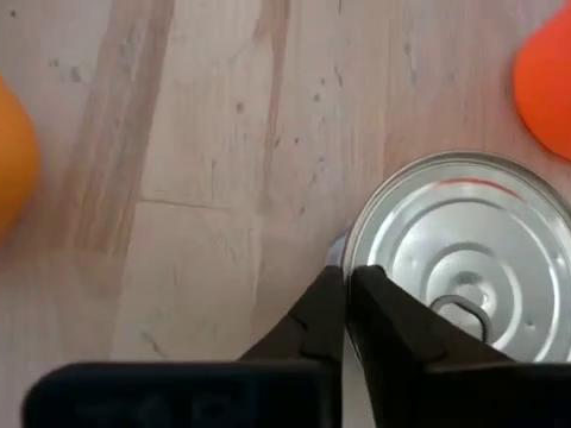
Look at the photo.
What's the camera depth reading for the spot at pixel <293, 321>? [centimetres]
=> 7.1 cm
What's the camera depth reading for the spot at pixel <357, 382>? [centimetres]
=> 11.0 cm
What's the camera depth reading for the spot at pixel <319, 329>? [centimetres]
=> 6.7 cm
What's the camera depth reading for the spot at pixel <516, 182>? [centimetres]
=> 10.9 cm
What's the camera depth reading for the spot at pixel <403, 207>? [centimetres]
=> 10.7 cm
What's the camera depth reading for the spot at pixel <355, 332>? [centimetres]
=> 9.5 cm
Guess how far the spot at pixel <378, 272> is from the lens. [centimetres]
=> 9.7 cm
